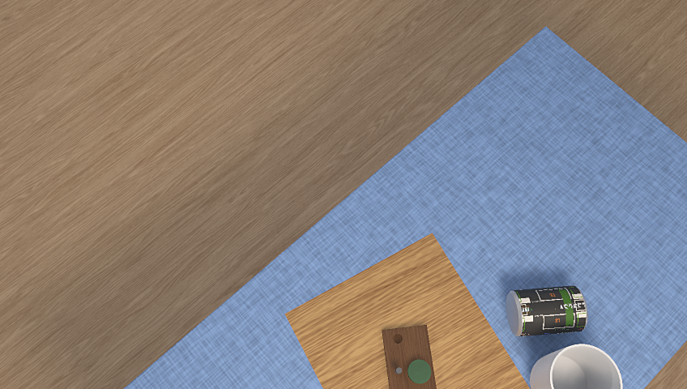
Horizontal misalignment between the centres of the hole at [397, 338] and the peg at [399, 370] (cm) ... 5.1
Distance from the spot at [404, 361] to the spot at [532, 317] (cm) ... 21.4
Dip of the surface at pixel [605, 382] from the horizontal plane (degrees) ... 88
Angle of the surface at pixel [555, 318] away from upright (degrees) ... 63
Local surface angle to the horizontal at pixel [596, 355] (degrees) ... 88
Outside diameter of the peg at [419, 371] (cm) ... 3.7
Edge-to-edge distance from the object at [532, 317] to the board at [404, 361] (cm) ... 13.6
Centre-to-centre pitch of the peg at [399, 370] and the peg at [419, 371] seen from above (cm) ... 3.4
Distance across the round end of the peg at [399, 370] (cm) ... 0.9
